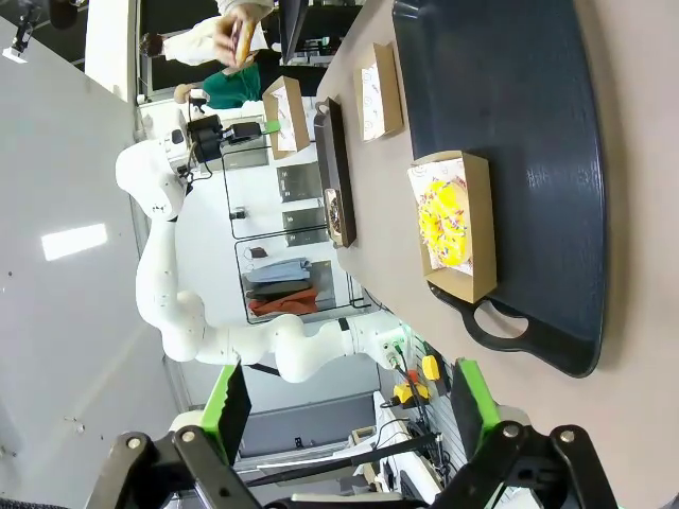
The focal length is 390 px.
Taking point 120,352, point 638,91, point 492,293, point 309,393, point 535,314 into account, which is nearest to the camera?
point 638,91

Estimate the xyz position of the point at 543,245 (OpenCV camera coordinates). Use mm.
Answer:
(161, -14, 283)

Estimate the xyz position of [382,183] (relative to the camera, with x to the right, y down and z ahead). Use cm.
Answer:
(6.8, -14.3, 67.9)

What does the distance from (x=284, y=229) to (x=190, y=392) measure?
97.47 inches

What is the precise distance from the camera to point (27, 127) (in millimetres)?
1757

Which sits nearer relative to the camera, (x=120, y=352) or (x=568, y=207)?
(x=568, y=207)

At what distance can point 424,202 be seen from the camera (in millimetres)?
414

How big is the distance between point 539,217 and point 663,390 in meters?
0.166

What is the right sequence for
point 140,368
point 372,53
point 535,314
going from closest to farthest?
point 535,314, point 372,53, point 140,368

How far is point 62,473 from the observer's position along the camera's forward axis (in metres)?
1.555

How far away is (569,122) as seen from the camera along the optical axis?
0.744ft

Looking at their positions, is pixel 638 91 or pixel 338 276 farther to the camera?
pixel 338 276

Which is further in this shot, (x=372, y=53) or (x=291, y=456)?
(x=291, y=456)

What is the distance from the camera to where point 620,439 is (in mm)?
210

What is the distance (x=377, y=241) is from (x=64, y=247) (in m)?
2.522

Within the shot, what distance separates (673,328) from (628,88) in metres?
0.146

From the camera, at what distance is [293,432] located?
479.2 cm

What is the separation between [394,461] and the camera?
1201 millimetres

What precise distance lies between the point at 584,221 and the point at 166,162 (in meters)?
0.702

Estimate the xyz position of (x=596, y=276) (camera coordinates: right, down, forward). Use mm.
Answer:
(175, 9, 229)

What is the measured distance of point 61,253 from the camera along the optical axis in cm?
218.4

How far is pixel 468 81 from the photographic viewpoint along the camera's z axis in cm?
33.9

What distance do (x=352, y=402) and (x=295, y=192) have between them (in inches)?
110.33
